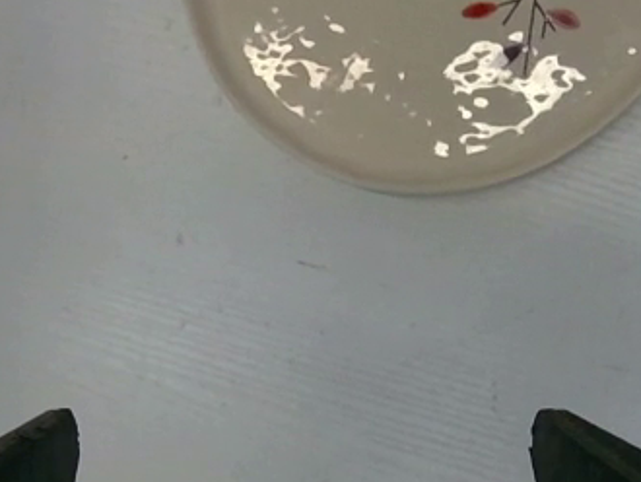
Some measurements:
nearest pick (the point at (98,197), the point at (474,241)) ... point at (474,241)
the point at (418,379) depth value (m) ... 0.318
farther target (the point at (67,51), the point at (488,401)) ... point at (67,51)
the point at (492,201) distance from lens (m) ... 0.307
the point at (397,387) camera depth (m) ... 0.321
